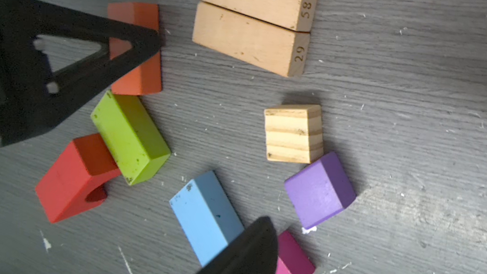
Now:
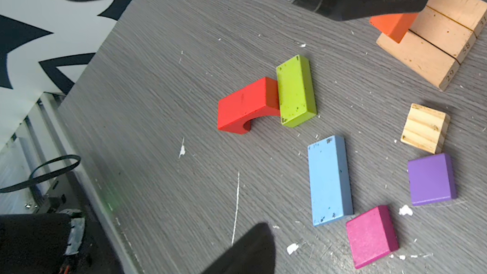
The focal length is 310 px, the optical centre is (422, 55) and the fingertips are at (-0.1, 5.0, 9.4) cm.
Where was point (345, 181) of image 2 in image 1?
[230, 222]
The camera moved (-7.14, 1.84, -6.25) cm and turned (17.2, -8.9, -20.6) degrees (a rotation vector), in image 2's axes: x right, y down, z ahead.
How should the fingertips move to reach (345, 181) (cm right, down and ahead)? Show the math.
In image 1: (230, 222)
Lens distortion: small
With the camera's turn undone = (230, 222) rotated by (-17.2, 8.9, 20.6) degrees = (197, 254)
Parallax in x = 197 − 345 = -148 px
Pixels from centre = 197 − 422 = -225 px
Depth = (focal length × move right − pixels from centre × move ahead) / parallax = (310 × (-7.14) − (-225) × (-6.25)) / (-148) = (-2213.4 − 1406.25) / (-148) = -3619.65 / (-148) = 24.5 cm
Right of the camera ≈ -6.1 cm
Down from the camera ≈ 9.3 cm
Offset = (right, down, depth) − fingertips = (-6.1, 9.3, 24.5) − (-0.1, 5.0, 9.4) = (-6.0, 4.3, 15.1) cm
Between the fingers? no
